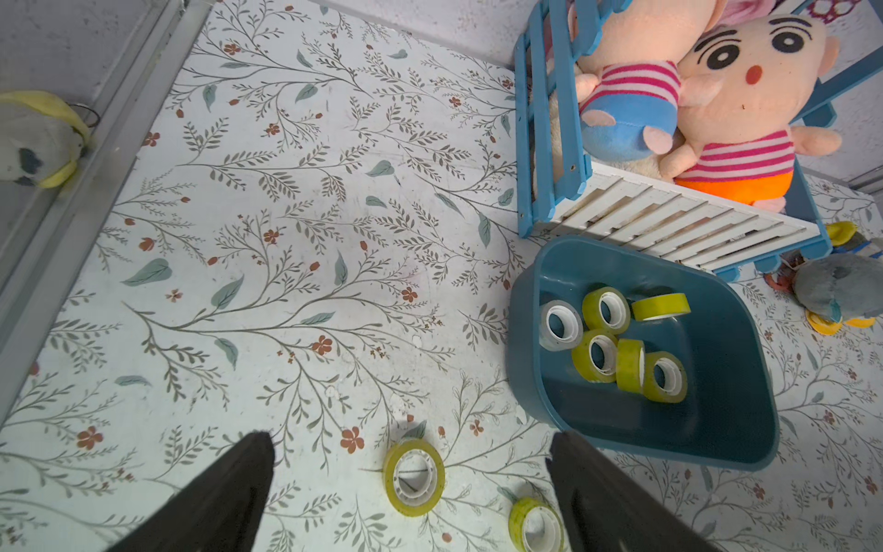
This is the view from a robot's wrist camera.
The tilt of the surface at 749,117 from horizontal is 81°.
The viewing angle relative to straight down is 25°.
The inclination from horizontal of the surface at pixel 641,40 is 61°.
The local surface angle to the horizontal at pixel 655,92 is 23°.
